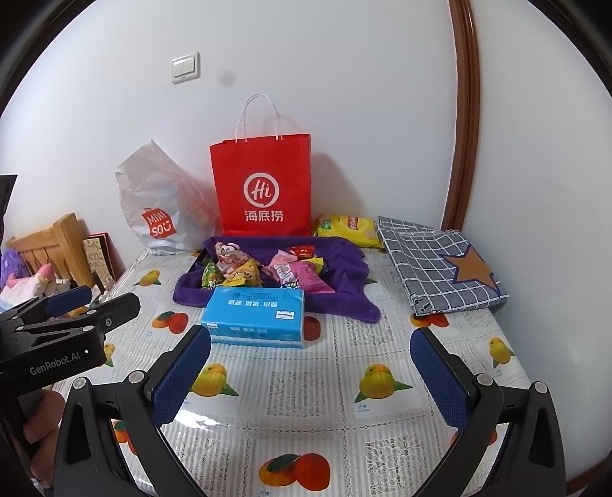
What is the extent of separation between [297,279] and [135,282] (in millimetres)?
415

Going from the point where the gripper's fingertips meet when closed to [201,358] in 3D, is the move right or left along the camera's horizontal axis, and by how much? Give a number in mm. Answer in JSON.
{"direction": "left", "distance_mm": 52}

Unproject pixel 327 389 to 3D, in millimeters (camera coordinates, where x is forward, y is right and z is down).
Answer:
(290, 22, 179)

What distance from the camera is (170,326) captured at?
1.217 ft

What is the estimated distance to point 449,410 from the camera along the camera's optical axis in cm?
6.4

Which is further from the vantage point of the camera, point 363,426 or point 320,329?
point 320,329

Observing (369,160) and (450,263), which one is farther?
(369,160)

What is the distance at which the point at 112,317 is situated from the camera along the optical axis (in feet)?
0.35

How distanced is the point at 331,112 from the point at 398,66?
24.5 cm

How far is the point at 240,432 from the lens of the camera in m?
0.23

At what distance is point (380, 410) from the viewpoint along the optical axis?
0.26 metres

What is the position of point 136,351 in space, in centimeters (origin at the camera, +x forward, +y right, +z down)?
(31.3, -31.3, 16.3)

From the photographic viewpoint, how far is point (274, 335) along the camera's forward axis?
32.7 cm

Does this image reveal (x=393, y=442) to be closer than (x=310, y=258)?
Yes

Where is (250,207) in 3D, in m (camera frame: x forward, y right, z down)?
(0.539, -0.145, -0.126)

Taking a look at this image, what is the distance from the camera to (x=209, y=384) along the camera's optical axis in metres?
0.28

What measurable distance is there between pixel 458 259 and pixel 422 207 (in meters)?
0.23

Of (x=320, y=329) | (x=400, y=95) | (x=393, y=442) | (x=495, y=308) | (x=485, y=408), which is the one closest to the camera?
(x=485, y=408)

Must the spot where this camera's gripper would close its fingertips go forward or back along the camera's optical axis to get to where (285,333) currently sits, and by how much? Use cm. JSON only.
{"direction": "forward", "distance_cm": 19.4}

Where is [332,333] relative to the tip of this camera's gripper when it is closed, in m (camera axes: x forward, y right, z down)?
(0.247, 0.034, 0.084)

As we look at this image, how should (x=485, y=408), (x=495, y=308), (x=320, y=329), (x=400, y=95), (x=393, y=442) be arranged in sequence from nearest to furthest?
(x=485, y=408) → (x=393, y=442) → (x=320, y=329) → (x=495, y=308) → (x=400, y=95)

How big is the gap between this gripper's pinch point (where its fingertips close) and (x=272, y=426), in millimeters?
211

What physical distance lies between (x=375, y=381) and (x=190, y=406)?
26.5 cm

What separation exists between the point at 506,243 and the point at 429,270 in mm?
230

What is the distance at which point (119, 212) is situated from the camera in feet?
2.10

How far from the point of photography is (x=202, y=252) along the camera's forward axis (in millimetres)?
522

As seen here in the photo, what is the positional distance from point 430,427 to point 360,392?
0.12 meters
